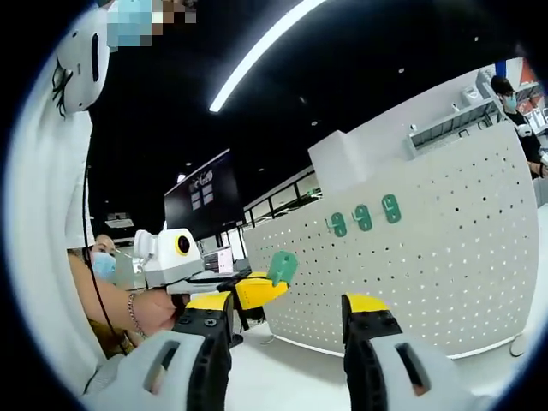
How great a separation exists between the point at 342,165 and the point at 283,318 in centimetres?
267.5

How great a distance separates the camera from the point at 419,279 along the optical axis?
0.211m

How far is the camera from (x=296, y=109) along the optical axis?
2.401 meters

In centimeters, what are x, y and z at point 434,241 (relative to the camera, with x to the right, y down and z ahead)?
(22.1, 4.5, 19.6)

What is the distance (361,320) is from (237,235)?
6109 millimetres

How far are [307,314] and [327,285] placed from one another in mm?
113

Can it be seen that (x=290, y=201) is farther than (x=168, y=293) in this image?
Yes

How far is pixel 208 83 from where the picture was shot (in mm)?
1601

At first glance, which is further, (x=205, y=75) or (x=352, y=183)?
(x=352, y=183)

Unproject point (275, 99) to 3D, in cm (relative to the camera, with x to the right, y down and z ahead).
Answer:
(-12.4, -152.5, 216.4)

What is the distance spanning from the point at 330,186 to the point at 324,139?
0.857 m

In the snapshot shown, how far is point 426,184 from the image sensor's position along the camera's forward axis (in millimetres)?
202

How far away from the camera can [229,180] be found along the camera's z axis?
751 mm

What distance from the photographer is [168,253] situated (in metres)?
0.172

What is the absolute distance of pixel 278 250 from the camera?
44.9 cm

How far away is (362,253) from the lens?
0.945 feet

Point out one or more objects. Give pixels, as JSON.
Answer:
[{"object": "white perforated mounting plate", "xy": [445, 257]}]

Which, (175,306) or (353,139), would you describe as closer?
(175,306)
